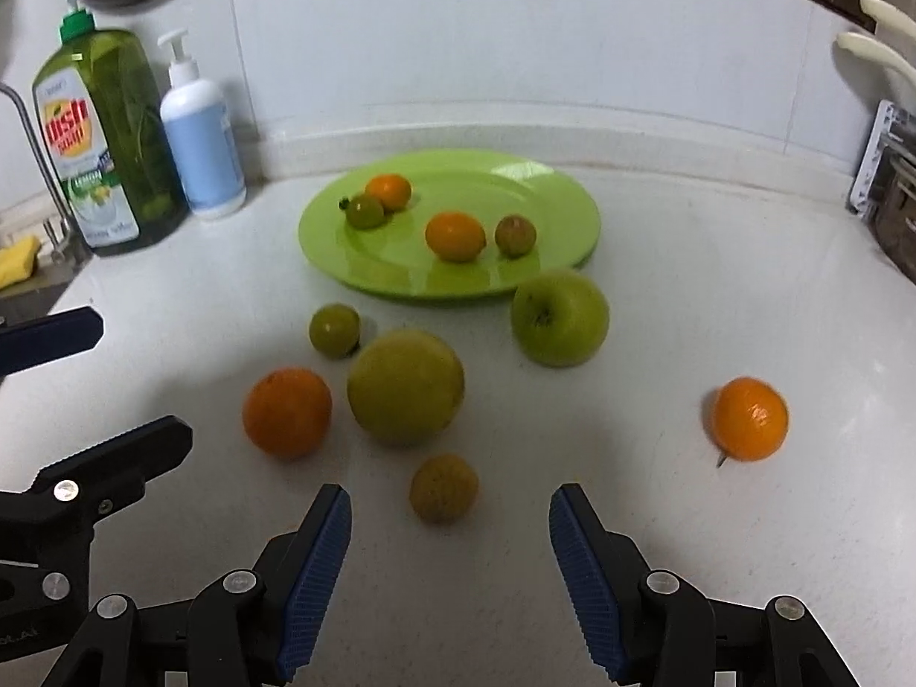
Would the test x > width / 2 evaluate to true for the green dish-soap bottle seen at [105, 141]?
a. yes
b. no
b.
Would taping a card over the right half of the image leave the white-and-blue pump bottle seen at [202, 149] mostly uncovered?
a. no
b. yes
b.
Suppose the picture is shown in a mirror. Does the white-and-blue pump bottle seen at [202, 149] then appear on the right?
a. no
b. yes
b.
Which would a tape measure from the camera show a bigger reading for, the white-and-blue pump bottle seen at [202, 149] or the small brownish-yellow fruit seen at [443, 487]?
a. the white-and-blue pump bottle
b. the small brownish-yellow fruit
a.
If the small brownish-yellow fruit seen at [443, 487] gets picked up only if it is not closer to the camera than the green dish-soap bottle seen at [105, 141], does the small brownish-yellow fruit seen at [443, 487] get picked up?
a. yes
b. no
b.
